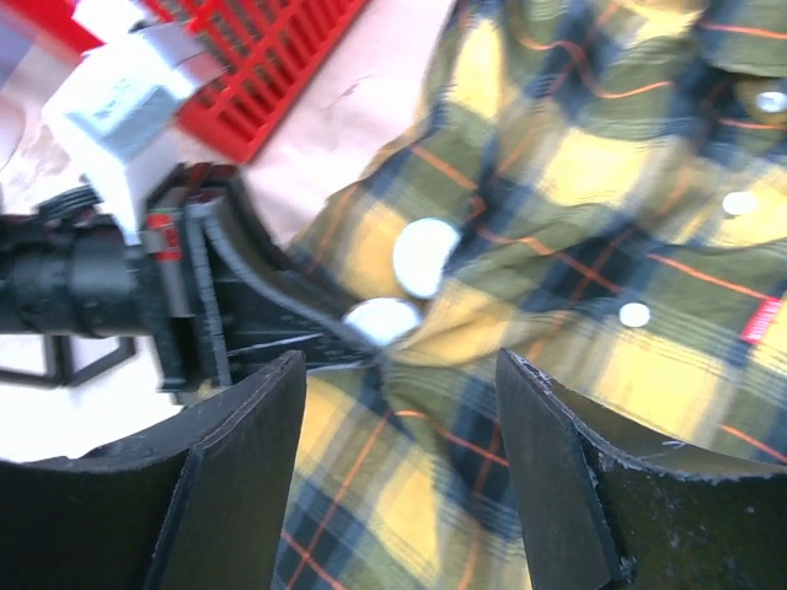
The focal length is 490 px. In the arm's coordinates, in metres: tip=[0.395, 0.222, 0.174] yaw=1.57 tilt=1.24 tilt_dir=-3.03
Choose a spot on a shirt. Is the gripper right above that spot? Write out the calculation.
Shirt: at (583, 135)
Where the gripper would land: (475, 412)
Gap right in the picture ≈ 0.077 m
Gap up in the picture ≈ 0.163 m
Picture right, in the arm's axes = (cos(yaw), sin(yaw)) = (cos(1.57), sin(1.57)) = (0.001, 1.000)
Picture up, in the arm's axes = (-sin(yaw), cos(yaw)) = (-1.000, 0.001)
Move = gap right × picture right + gap up × picture up = 0.077 × (0.001, 1.000) + 0.163 × (-1.000, 0.001) = (-0.163, 0.077) m
Goal = tip + move = (0.395, 0.222) + (-0.163, 0.077) = (0.232, 0.299) m
Length of the move = √((-0.163)² + 0.077²) = 0.180 m
Lined up (within 0.02 m)? 0.180 ≥ 0.02, so no
